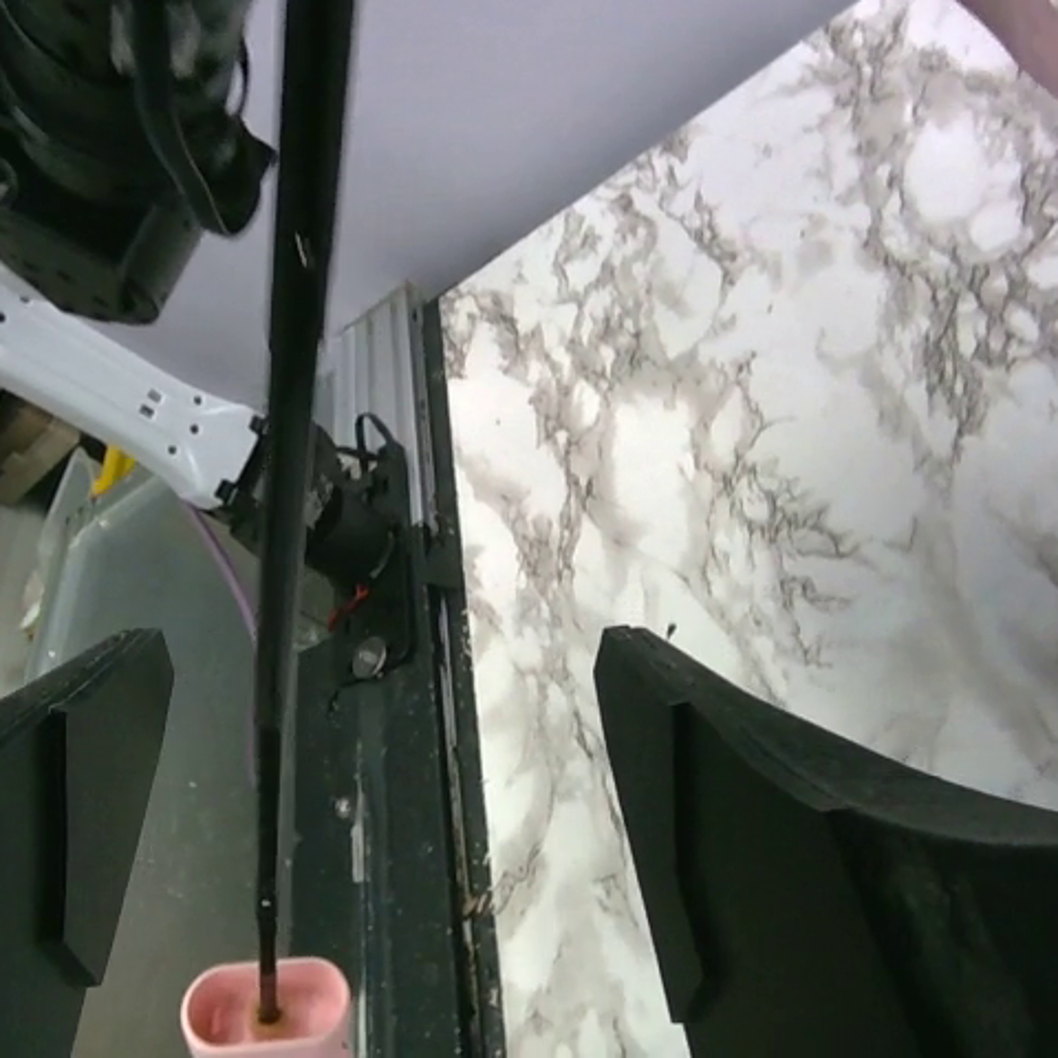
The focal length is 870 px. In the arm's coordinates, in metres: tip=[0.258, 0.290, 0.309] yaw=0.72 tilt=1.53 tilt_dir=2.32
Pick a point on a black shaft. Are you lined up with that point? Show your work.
Black shaft: at (307, 133)
Going straight down, the gripper lands at: (881, 939)
Offset right in the picture ≈ 0.042 m (measured parallel to the ground, though from here the point appears left of the landing spot)
Offset up in the picture ≈ 0.027 m
Picture right, in the arm's axes = (cos(yaw), sin(yaw)) = (cos(0.72), sin(0.72)) = (0.752, 0.659)
Picture up, in the arm's axes = (-sin(yaw), cos(yaw)) = (-0.659, 0.752)
Move = offset right * picture right + offset up * picture up = 0.042 * (0.752, 0.659) + 0.027 * (-0.659, 0.752) = (0.014, 0.048) m
New position = tip + move = (0.258, 0.290) + (0.014, 0.048) = (0.272, 0.338) m
Length of the move = sqrt(0.014^2 + 0.048^2) = 0.050 m
Lined up (within 0.02 m)? 0.050 >= 0.02, so no
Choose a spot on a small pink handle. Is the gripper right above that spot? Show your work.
Small pink handle: at (316, 1001)
Going straight down, the gripper lands at: (881, 939)
Offset right in the picture ≈ -0.142 m
Offset up in the picture ≈ -0.025 m
Picture right, in the arm's axes = (cos(yaw), sin(yaw)) = (cos(0.72), sin(0.72)) = (0.752, 0.659)
Picture up, in the arm's axes = (-sin(yaw), cos(yaw)) = (-0.659, 0.752)
Move = offset right * picture right + offset up * picture up = -0.142 * (0.752, 0.659) + (-0.025) * (-0.659, 0.752) = (-0.090, -0.112) m
New position = tip + move = (0.258, 0.290) + (-0.090, -0.112) = (0.168, 0.178) m
Length of the move = sqrt((-0.090)^2 + (-0.112)^2) = 0.144 m
Lined up (within 0.02 m)? 0.144 >= 0.02, so no
